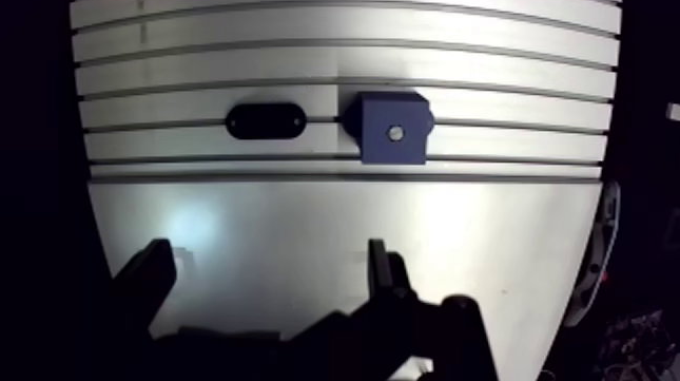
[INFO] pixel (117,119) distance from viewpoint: 50.7 cm
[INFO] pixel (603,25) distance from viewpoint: 45.7 cm
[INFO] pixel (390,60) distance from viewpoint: 48.7 cm
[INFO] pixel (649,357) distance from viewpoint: 167.5 cm
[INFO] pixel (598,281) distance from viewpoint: 58.2 cm
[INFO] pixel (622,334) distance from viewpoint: 180.5 cm
